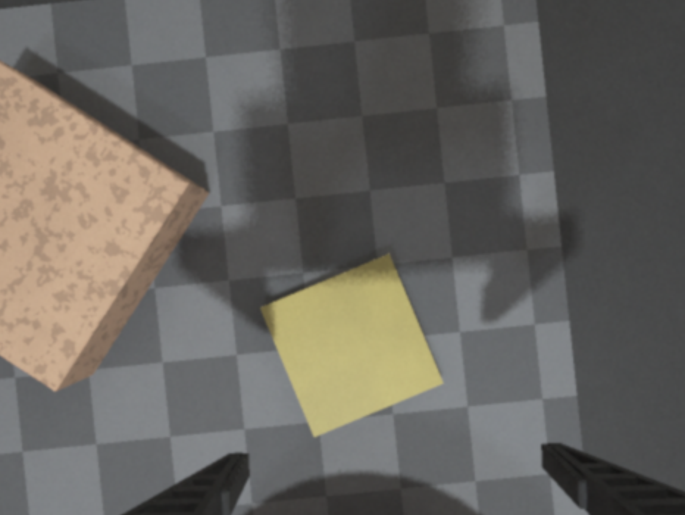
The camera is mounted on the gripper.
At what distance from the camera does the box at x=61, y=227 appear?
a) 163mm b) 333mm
a) 163mm

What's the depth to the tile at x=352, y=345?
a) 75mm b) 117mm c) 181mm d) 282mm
c) 181mm

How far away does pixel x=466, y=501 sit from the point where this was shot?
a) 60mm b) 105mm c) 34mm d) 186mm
d) 186mm

